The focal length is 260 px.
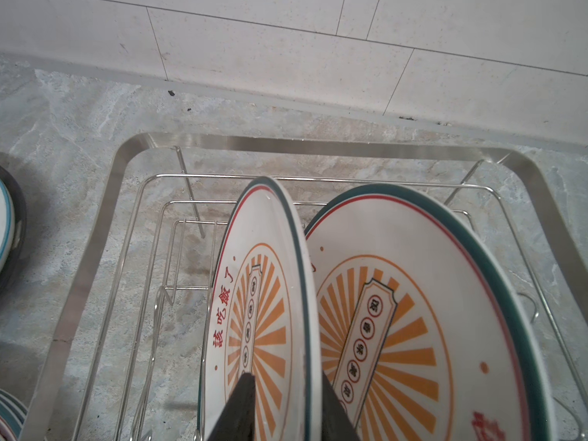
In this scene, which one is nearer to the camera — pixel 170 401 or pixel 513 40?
pixel 170 401

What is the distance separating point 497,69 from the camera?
35.7 cm

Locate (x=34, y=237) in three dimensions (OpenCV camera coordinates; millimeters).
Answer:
(-267, 16, 247)

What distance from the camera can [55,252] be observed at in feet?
0.796

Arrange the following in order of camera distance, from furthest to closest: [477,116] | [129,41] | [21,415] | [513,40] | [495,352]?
[477,116] > [129,41] > [513,40] > [21,415] > [495,352]

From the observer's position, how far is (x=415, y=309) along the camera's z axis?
0.121 meters

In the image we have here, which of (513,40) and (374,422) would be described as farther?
(513,40)

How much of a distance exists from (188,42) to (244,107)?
106 millimetres

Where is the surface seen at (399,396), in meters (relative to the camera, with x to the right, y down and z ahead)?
(0.049, 0.077, 0.118)

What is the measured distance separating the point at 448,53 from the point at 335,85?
0.139 meters

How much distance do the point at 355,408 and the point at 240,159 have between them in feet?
0.879

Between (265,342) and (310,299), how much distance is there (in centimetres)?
6.4

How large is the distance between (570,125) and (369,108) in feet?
0.930

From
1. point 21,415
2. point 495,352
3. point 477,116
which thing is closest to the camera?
point 495,352

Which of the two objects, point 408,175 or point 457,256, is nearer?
point 457,256

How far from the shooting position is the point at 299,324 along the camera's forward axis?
7.8 centimetres

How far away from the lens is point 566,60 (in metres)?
0.344

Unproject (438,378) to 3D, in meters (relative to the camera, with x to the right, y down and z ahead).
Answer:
(0.058, 0.060, 0.105)

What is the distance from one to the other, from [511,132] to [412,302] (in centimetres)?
43.5

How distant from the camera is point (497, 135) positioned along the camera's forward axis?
0.403 meters

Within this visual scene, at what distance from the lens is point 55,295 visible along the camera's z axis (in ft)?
0.738

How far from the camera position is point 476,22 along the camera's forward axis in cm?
32.0

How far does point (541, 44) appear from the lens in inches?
13.12
